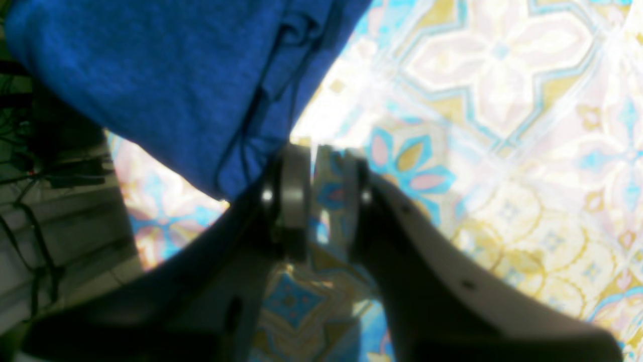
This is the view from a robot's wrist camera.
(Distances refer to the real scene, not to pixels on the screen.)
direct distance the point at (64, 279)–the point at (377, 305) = 19.2 cm
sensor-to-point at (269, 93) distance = 13.0 cm
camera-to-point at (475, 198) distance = 15.1 cm
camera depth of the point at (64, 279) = 16.6 cm
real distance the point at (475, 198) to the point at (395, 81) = 7.8 cm
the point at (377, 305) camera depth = 16.6 cm
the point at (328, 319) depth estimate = 16.9 cm
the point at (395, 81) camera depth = 14.5 cm
